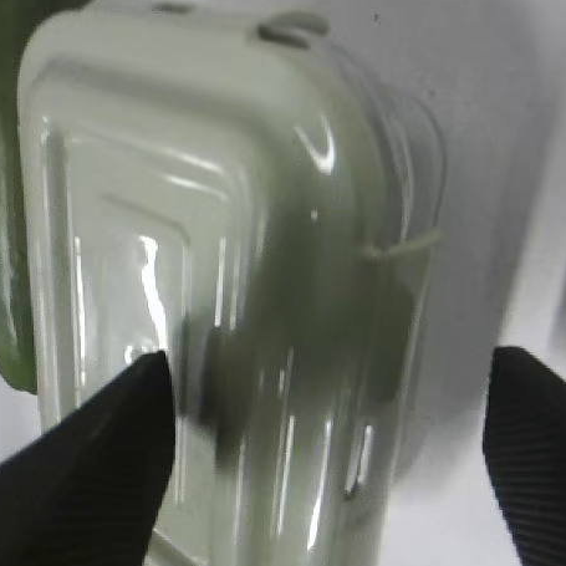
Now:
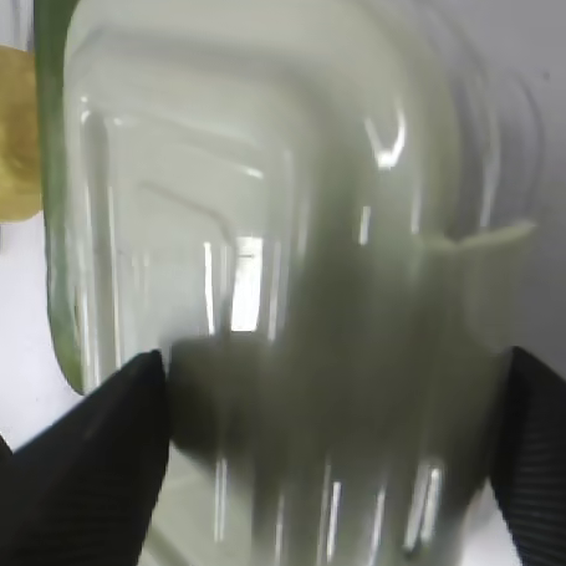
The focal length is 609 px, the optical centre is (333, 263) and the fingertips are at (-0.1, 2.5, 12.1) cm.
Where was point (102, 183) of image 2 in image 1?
[61, 193]
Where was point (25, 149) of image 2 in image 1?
out of view
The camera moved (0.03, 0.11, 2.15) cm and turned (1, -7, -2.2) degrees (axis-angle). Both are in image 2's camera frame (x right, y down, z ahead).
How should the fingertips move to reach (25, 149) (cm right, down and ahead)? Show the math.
In image 1: out of view, so can't triangulate
Estimated depth: about 23.9 cm
Right of the camera = (x - centre x) * depth / focal length = (25 - 333) * 23.9 / 609 = -12.1 cm
Down from the camera = (y - centre y) * depth / focal length = (149 - 263) * 23.9 / 609 = -4.5 cm
Offset = (right, down, depth) - fingertips = (-12.1, -4.5, 23.9) - (-0.1, 2.5, 12.1) = (-12.0, -7.0, 11.8) cm
Between the fingers? no
